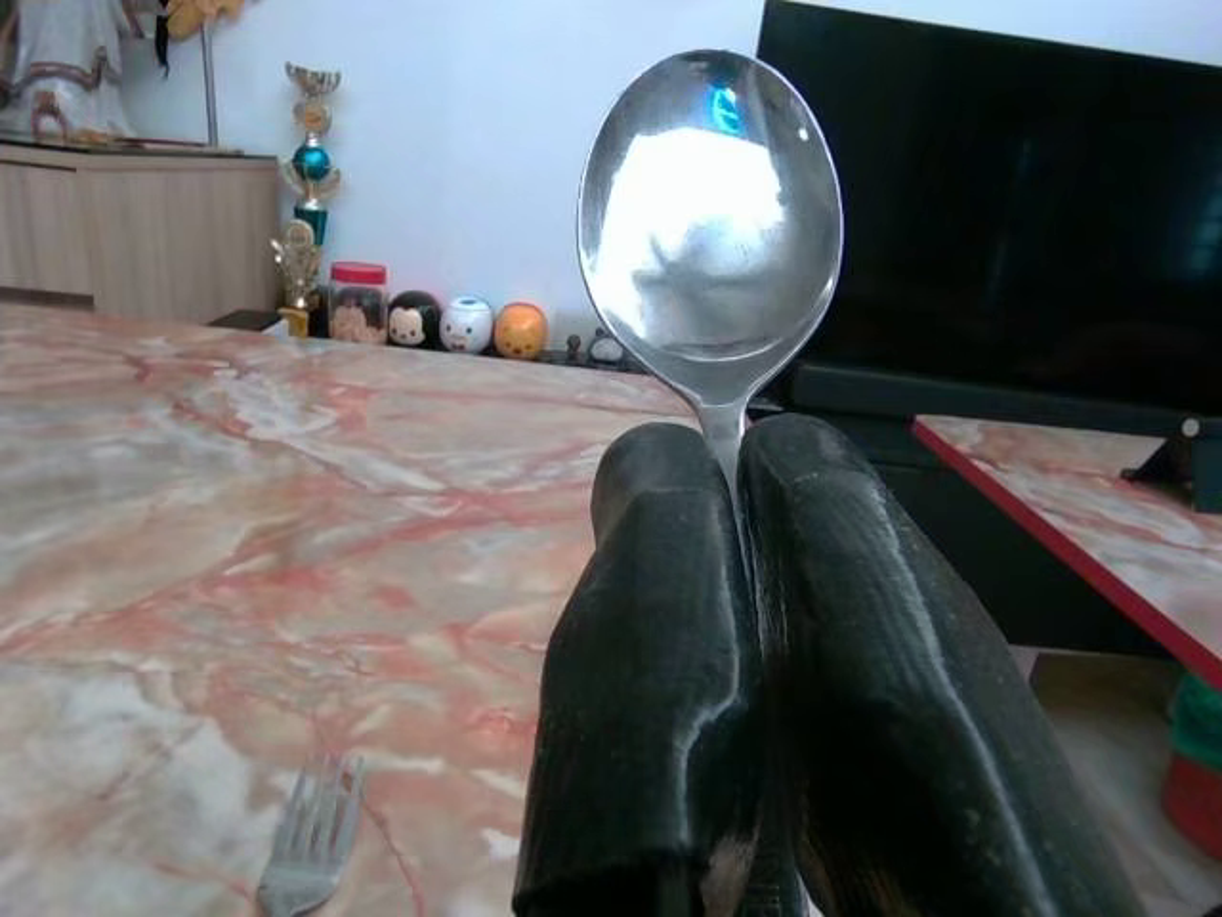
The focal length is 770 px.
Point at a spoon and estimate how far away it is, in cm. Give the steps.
Position in the image: (711, 211)
Endpoints: (582, 179), (824, 314)
Apparent size = √((824 - 582)² + (314 - 179)²) = 277 px
Real size ≈ 4.2 cm
Distance = focal length · real size / apparent size = 770 · 4.2 / 277 = 11.7 cm
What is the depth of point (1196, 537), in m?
0.607
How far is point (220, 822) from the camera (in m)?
0.258
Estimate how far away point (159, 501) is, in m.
0.463
